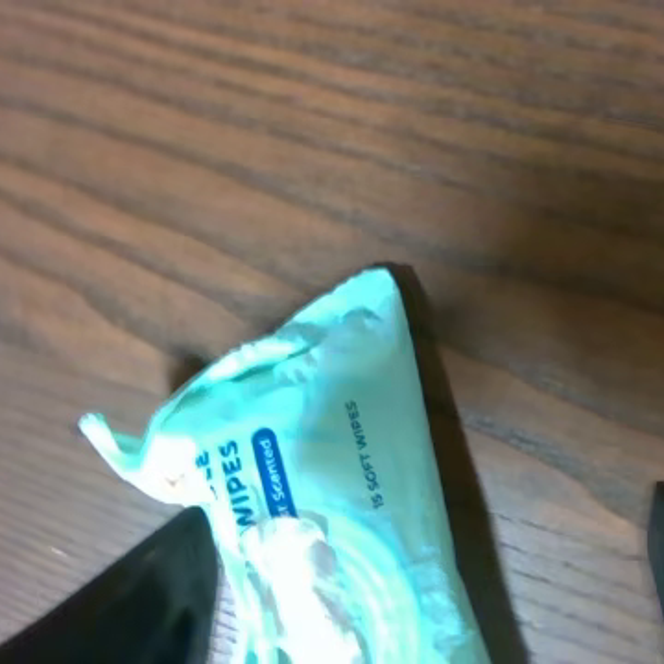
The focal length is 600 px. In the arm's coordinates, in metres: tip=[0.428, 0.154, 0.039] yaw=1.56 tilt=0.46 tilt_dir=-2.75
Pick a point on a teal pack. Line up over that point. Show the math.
Teal pack: at (286, 443)
Where the gripper would land: (443, 493)
Offset right in the image ~ -0.029 m
Offset up in the image ~ 0.013 m
Image right, in the arm's axes = (cos(yaw), sin(yaw)) = (cos(1.56), sin(1.56)) = (0.011, 1.000)
Image up, in the arm's axes = (-sin(yaw), cos(yaw)) = (-1.000, 0.011)
Move = offset right * image right + offset up * image up = -0.029 * (0.011, 1.000) + 0.013 * (-1.000, 0.011) = (-0.013, -0.029) m
New position = tip + move = (0.428, 0.154) + (-0.013, -0.029) = (0.415, 0.125) m
Distance to move = sqrt((-0.013)**2 + (-0.029)**2) = 0.032 m
Lined up to begin with (within 0.02 m)? 0.032 >= 0.02, so no
